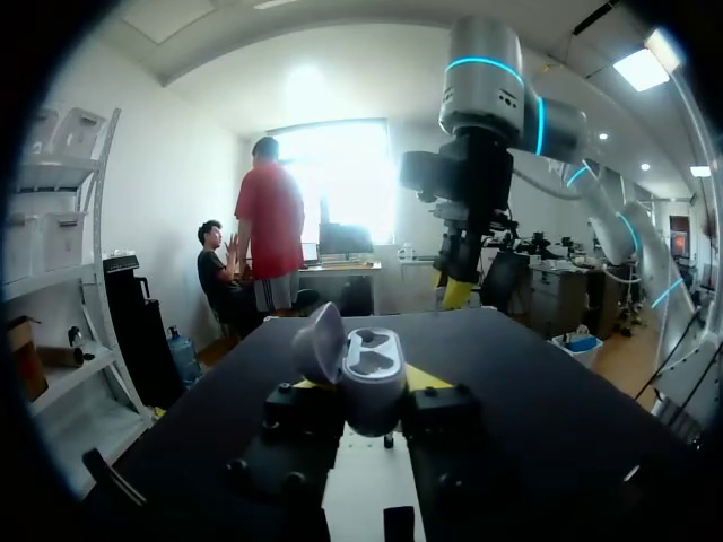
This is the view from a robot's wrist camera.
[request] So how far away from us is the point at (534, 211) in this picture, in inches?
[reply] 103.0 inches
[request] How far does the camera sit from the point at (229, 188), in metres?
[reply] 2.431 metres
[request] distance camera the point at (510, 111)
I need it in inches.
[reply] 6.4 inches
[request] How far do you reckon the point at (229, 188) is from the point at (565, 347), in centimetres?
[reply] 364.6 centimetres
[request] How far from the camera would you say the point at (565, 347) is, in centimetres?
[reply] 110.8 centimetres
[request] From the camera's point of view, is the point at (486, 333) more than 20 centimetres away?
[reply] Yes
